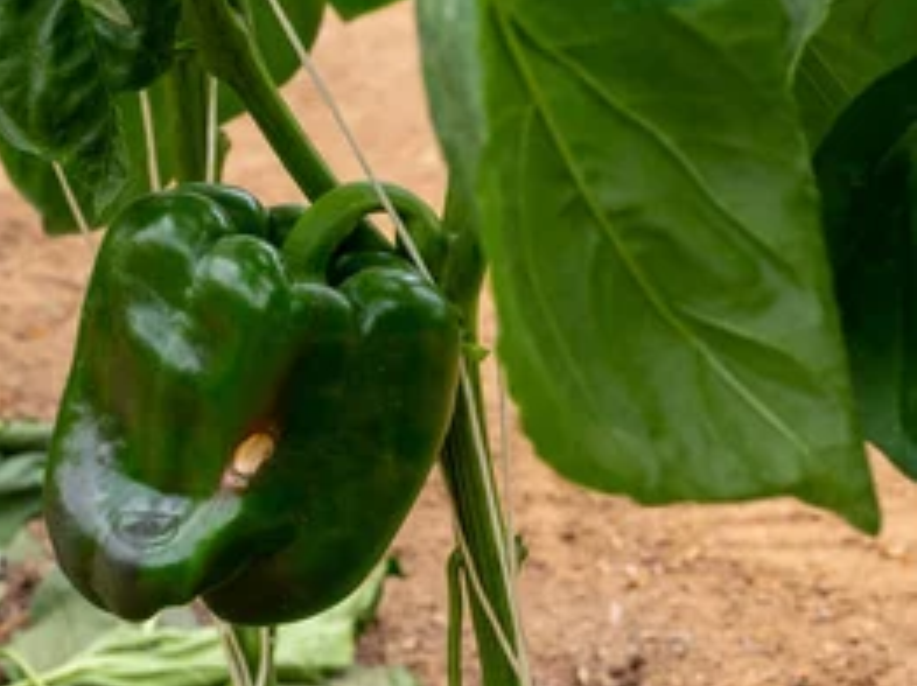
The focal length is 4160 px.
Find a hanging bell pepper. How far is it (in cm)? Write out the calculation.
Pixel: (246, 404)
Endpoints: (127, 614), (369, 187)
Span in pixels = √((369 − 127)² + (614 − 187)²) = 491 px
True span ≈ 10.2 cm
Distance = focal length × true span / span in pixels = 4160 × 10.2 / 491 = 86.4 cm
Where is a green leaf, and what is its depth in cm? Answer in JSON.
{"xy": [610, 71], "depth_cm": 71.3}
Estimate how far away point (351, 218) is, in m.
0.86
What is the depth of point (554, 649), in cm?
141.9
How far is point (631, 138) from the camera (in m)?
0.72
